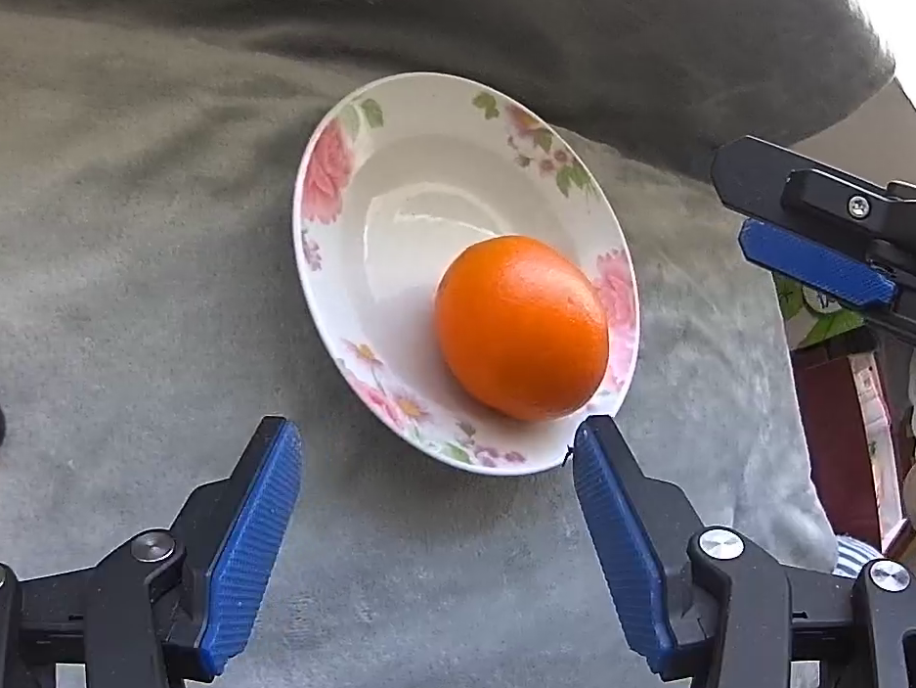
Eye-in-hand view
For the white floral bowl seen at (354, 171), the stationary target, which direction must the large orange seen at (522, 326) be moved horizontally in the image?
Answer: left
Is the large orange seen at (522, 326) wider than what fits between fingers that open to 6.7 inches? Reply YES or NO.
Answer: NO
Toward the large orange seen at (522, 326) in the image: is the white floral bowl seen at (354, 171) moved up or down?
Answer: down
